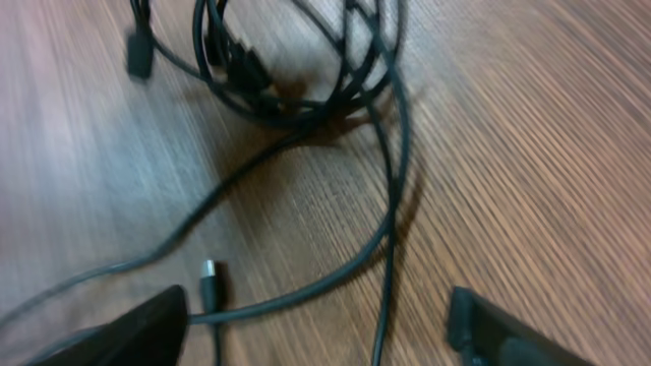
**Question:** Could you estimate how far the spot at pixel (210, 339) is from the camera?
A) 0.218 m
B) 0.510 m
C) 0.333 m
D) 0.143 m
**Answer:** D

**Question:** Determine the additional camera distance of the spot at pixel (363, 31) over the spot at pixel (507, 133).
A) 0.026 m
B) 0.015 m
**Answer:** A

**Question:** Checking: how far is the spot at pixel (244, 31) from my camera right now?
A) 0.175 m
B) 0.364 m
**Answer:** A

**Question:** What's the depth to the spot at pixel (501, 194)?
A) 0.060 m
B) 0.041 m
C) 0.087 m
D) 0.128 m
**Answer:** D

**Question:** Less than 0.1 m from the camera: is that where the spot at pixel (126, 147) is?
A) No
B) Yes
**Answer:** A

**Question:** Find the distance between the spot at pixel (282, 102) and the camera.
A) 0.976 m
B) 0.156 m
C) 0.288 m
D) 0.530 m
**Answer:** B

